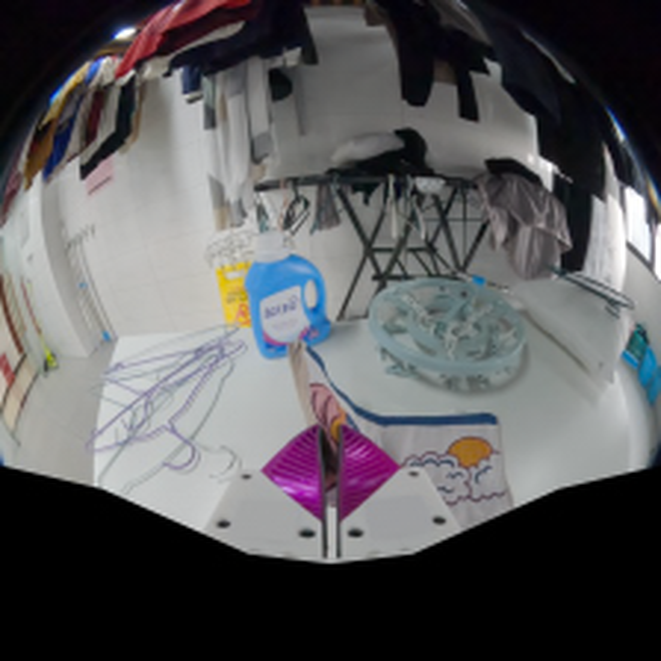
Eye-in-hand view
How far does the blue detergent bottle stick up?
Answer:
Its top is 21.9 centimeters up.
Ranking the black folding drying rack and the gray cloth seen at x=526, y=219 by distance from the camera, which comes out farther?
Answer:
I'd go with the black folding drying rack.
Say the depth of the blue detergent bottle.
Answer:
Estimated at 42.7 centimeters.
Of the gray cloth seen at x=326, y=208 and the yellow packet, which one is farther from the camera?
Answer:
The yellow packet is the farther one.
